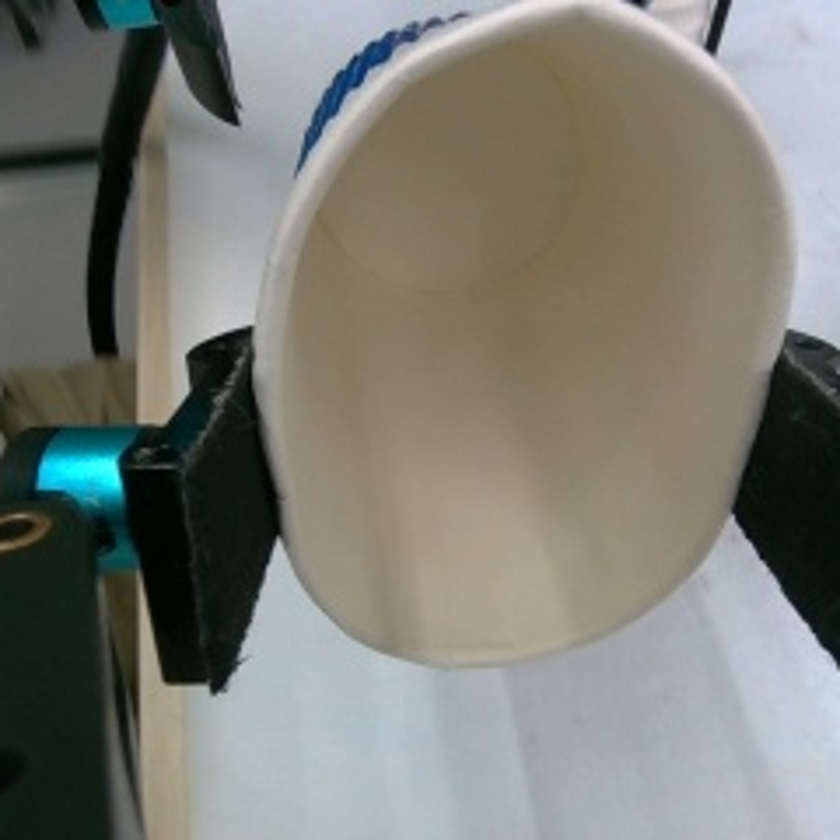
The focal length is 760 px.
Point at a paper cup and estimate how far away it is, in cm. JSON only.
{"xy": [523, 306], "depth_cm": 16.0}
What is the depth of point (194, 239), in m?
0.353
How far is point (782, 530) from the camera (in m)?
0.094
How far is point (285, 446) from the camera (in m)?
0.091
